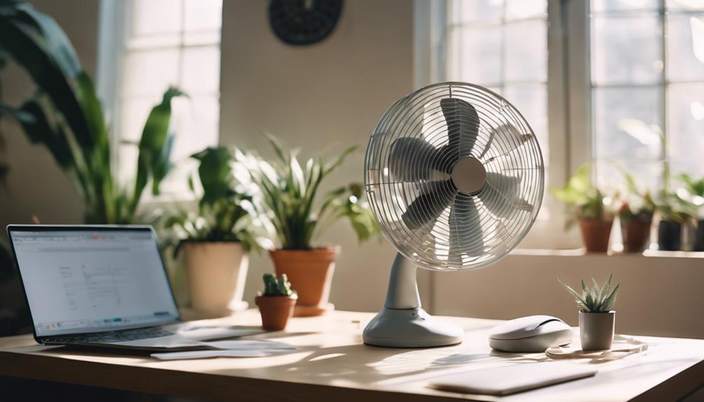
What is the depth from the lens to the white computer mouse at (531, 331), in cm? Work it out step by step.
Opposite edges: (489, 334), (573, 333)
Real size across the view ≈ 16.3 cm
Apparent size = √((573 − 489)² + (334 − 333)²) = 84 px
Focal length ≈ 700 px
Distance from the camera = focal length × real size ÷ apparent size = 700 × 16.3 ÷ 84 = 135.8 cm
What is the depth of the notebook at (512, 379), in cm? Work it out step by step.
Opposite edges: (436, 389), (591, 366)
Real size across the view ≈ 22.5 cm
Apparent size = √((591 − 436)² + (389 − 366)²) = 157 px
Distance from the camera = focal length × real size ÷ apparent size = 700 × 22.5 ÷ 157 = 100.3 cm
